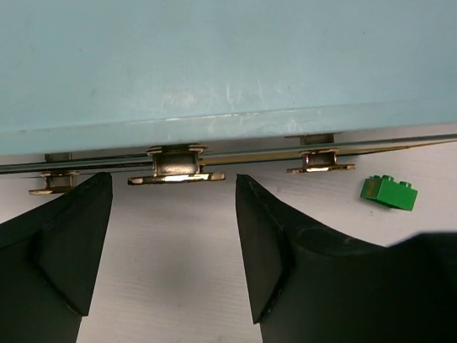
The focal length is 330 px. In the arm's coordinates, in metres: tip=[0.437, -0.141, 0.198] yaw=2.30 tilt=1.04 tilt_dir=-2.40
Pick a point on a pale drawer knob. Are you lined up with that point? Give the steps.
Pale drawer knob: at (176, 165)
Where the gripper would land if lowered vertically: (172, 181)
Offset right in the picture: about 0.003 m
Offset up in the picture: about 0.005 m
Picture right, in the arm's axes = (cos(yaw), sin(yaw)) = (cos(2.30), sin(2.30)) = (-0.666, 0.746)
Picture up, in the arm's axes = (-sin(yaw), cos(yaw)) = (-0.746, -0.666)
Move = offset right * picture right + offset up * picture up = 0.003 * (-0.666, 0.746) + 0.005 * (-0.746, -0.666) = (-0.006, -0.001) m
New position = tip + move = (0.437, -0.141) + (-0.006, -0.001) = (0.431, -0.142) m
Distance to move = sqrt((-0.006)^2 + (-0.001)^2) = 0.006 m
Lined up (within 0.02 m)? 0.006 < 0.02, so yes
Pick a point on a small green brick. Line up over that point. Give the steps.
Small green brick: at (388, 191)
Where the gripper would land if lowered vertically: (172, 181)
Offset right in the picture: about 0.182 m
Offset up in the picture: about -0.002 m
Picture right, in the arm's axes = (cos(yaw), sin(yaw)) = (cos(2.30), sin(2.30)) = (-0.666, 0.746)
Picture up, in the arm's axes = (-sin(yaw), cos(yaw)) = (-0.746, -0.666)
Move = offset right * picture right + offset up * picture up = 0.182 * (-0.666, 0.746) + (-0.002) * (-0.746, -0.666) = (-0.120, 0.137) m
New position = tip + move = (0.437, -0.141) + (-0.120, 0.137) = (0.317, -0.004) m
Distance to move = sqrt((-0.120)^2 + 0.137^2) = 0.182 m
Lined up to begin with (within 0.02 m)? 0.182 >= 0.02, so no
